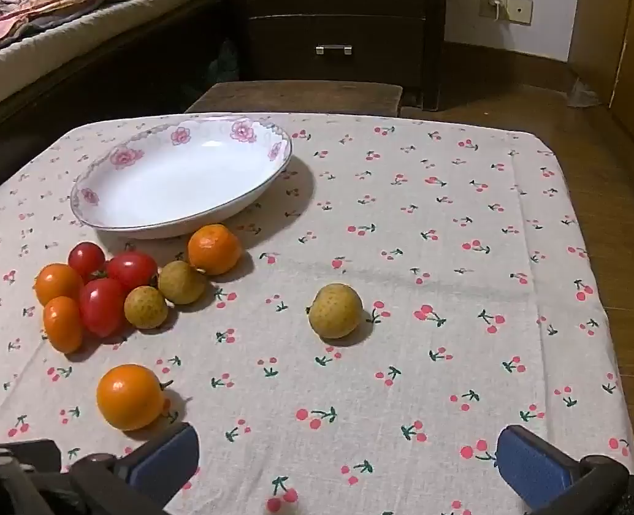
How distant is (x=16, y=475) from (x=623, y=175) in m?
1.20

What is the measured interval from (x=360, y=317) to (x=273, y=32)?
108.0cm

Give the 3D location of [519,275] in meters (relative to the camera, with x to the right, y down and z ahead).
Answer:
(0.130, 0.009, 0.276)

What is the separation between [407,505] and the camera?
0.17 meters

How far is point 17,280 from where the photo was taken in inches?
12.22

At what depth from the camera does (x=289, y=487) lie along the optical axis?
185 mm

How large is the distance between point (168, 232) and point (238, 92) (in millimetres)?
384

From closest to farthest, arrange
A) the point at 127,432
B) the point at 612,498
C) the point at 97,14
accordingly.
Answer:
the point at 612,498 < the point at 127,432 < the point at 97,14

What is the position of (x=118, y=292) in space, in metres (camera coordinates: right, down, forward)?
(-0.121, 0.018, 0.259)

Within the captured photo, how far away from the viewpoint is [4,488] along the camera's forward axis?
0.06 m

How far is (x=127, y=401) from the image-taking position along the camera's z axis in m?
0.20

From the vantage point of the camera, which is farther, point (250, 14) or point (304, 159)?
point (250, 14)

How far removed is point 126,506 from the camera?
6.4cm

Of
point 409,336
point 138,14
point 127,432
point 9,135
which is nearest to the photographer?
point 127,432

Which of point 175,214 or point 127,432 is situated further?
point 175,214

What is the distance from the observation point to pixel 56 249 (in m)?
0.34

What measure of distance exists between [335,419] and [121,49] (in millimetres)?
764

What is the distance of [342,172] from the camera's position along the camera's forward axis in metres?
0.39

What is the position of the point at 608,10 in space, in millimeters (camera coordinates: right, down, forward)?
(754, -706, 918)

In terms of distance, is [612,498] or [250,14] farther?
[250,14]

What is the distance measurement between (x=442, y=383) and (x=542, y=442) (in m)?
0.12

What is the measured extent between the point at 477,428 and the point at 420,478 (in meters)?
0.04

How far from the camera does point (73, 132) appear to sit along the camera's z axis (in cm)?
54.2
